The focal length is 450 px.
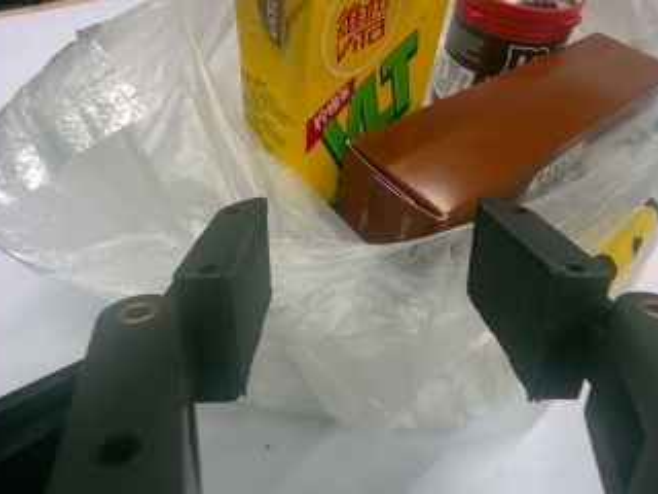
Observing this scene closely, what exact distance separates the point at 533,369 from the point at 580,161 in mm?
147

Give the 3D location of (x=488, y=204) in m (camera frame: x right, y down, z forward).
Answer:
(0.037, -0.010, 0.101)

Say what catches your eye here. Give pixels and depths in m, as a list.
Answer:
- brown box [506,134]: 0.174 m

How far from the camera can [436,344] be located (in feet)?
0.504

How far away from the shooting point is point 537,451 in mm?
150

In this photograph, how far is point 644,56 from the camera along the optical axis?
0.737 ft

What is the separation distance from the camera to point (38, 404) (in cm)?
6.8

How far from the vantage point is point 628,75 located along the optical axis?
212 millimetres

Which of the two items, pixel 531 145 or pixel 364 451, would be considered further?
pixel 531 145

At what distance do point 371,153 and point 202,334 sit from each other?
104 millimetres

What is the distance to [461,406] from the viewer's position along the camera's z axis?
0.506ft

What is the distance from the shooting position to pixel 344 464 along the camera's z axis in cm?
14.5

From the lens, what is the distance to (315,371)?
0.472 feet

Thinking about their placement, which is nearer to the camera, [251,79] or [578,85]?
[251,79]

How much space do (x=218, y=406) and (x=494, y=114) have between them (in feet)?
0.512

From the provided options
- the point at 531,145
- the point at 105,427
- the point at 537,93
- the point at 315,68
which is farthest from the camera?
the point at 537,93

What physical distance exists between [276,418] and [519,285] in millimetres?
101

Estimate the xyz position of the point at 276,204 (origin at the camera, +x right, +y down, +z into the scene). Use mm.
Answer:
(-19, -16, 167)
